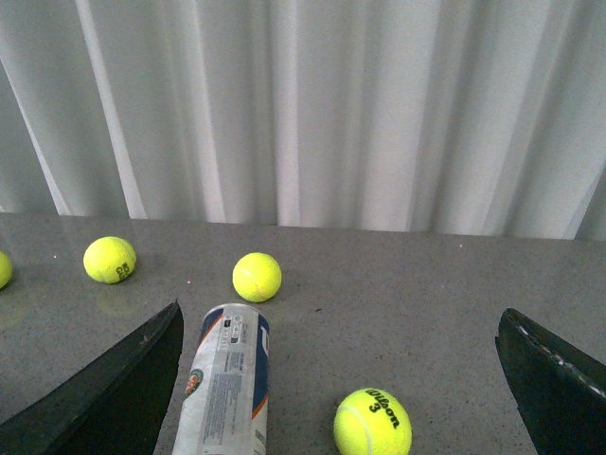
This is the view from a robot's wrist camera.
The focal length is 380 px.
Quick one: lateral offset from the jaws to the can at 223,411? Probably 7.0 cm left.
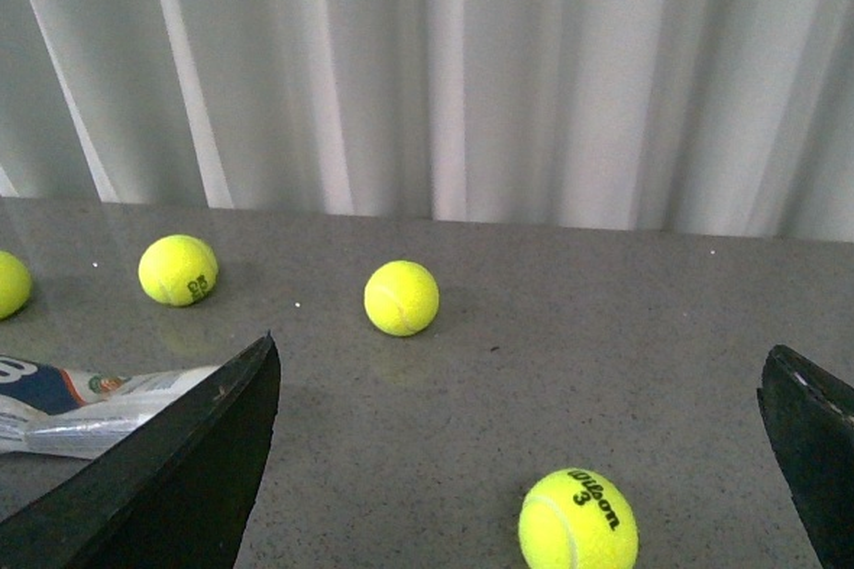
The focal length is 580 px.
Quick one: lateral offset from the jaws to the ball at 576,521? Probably 5.1 cm right.
